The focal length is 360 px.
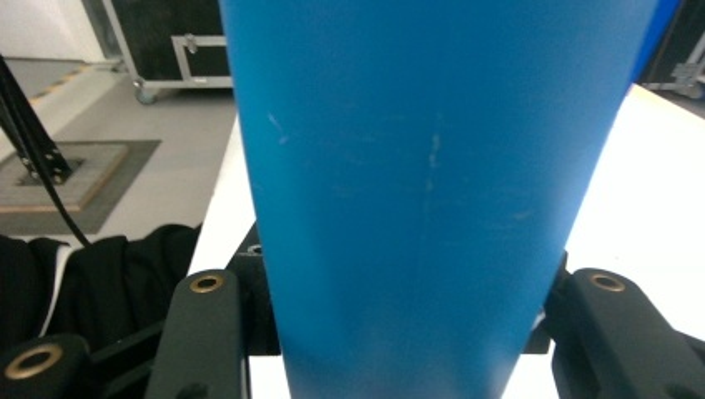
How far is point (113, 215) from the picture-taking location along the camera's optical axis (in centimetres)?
125.3

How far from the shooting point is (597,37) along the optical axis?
0.122 feet

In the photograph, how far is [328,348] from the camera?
0.065m

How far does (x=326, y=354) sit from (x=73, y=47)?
3.369 m

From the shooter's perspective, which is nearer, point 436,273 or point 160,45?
point 436,273

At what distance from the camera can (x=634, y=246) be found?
9.95 inches

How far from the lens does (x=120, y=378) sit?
62mm

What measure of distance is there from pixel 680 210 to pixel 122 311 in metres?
0.470

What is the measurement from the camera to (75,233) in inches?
20.23

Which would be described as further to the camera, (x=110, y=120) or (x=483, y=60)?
(x=110, y=120)

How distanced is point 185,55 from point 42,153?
2.859ft

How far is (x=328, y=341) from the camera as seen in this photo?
64 mm

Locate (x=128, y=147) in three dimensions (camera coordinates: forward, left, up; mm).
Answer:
(1621, 1004, 241)

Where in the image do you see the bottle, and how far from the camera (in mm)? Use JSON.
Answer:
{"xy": [433, 167], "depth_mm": 43}

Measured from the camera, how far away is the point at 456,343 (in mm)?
62

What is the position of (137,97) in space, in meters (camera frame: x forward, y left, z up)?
(1.970, 1.175, 0.567)

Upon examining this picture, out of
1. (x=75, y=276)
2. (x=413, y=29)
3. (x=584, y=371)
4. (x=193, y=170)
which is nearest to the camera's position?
(x=413, y=29)

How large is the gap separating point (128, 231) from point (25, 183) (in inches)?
22.32
